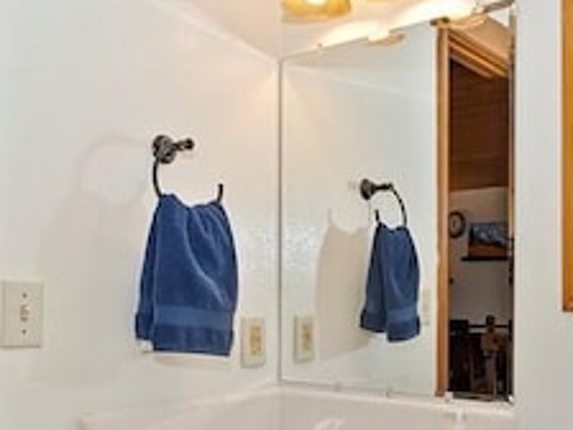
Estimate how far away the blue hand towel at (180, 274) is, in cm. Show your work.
Edges: (219, 195), (201, 355)
True size: about 30.6 cm
Size in pixels = sqrt((219 - 201)^2 + (355 - 195)^2) = 161 px
Focal length: about 760 px
Depth = focal length * true size / size in pixels = 760 * 30.6 / 161 = 144.4 cm
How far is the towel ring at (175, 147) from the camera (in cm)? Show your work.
Edges: (151, 185), (223, 185)
True size: about 14.1 cm
Size in pixels = 223 - 151 = 72 px
Depth = focal length * true size / size in pixels = 760 * 14.1 / 72 = 148.8 cm
